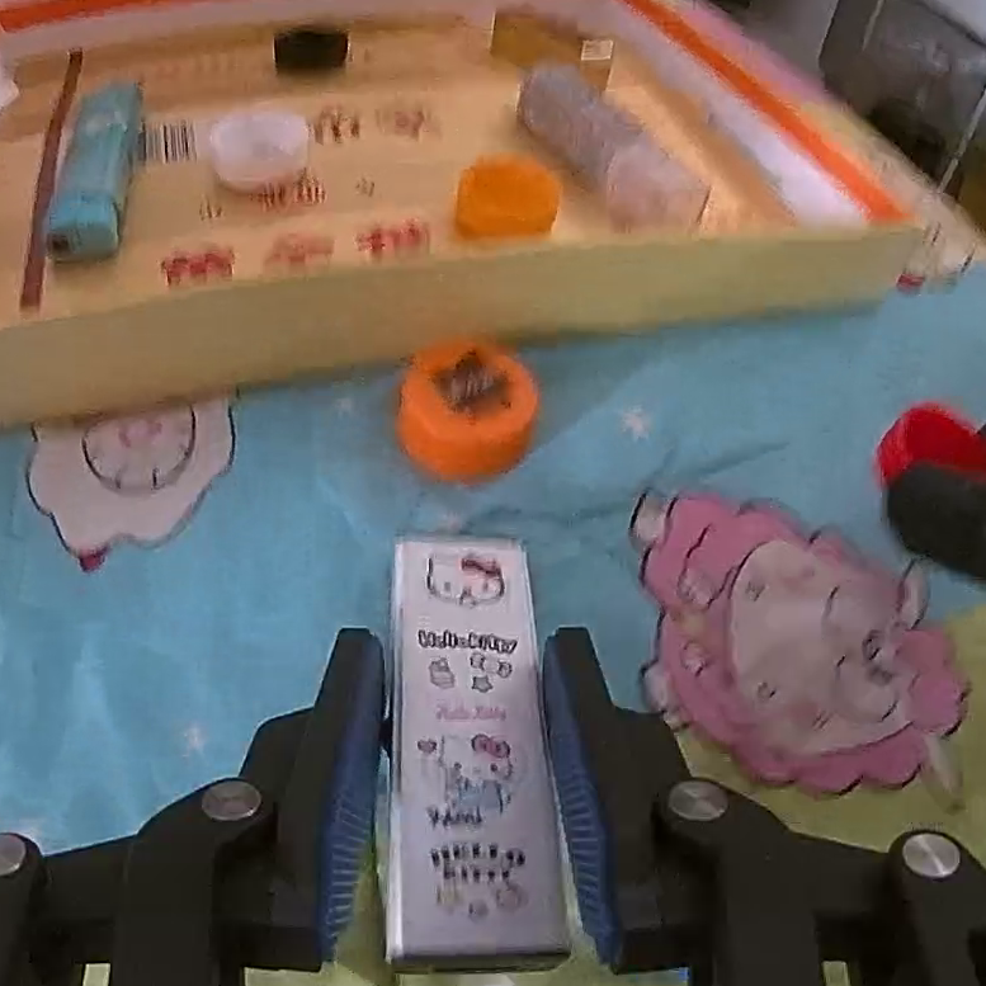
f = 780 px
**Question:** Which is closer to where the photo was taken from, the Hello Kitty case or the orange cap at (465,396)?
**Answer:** Going with the Hello Kitty case.

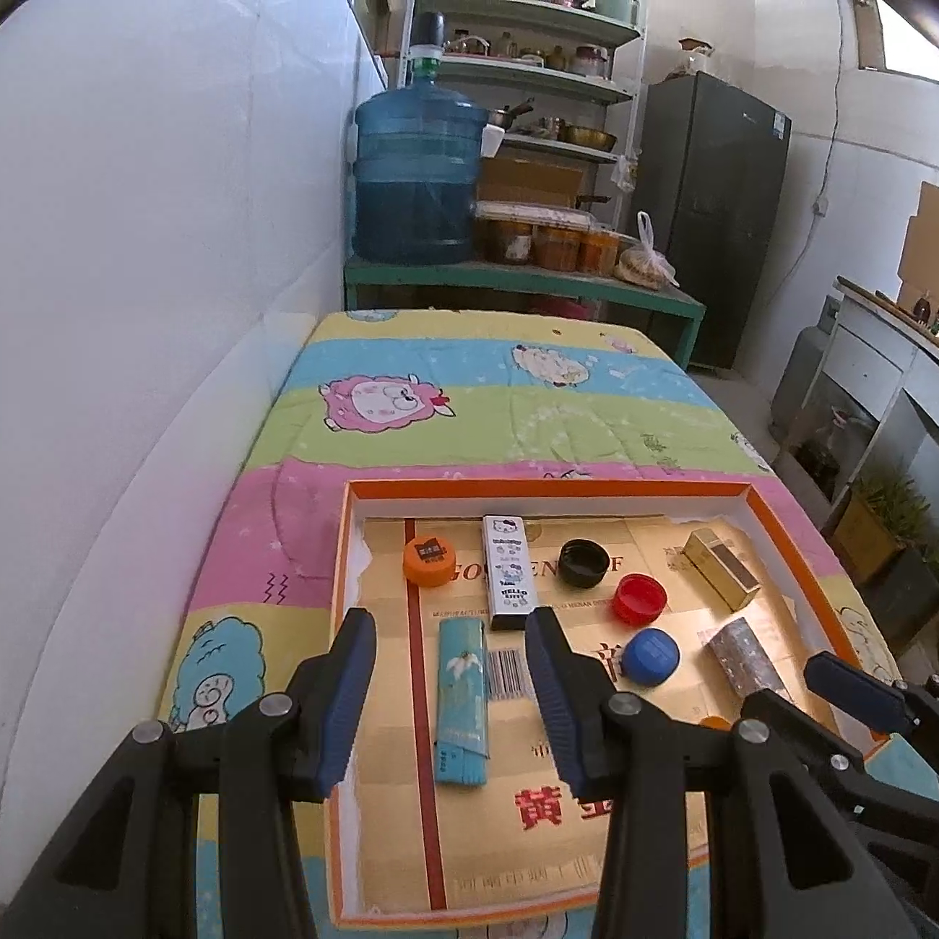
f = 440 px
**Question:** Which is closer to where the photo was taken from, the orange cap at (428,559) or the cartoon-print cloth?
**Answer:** Going with the orange cap.

